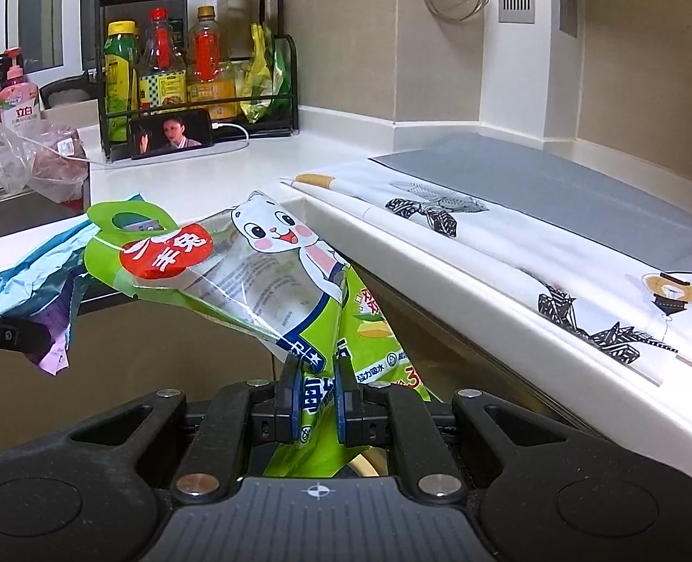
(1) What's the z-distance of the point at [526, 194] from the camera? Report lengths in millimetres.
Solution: Close to 489 millimetres.
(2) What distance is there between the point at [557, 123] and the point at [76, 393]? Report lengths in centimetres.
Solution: Roughly 88.0 centimetres.
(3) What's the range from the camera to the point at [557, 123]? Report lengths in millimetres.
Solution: Roughly 662 millimetres.
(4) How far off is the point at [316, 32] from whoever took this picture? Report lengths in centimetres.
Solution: 73.0 centimetres.
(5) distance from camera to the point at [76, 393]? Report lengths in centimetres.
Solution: Approximately 39.7 centimetres.
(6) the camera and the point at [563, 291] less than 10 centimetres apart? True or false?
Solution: false
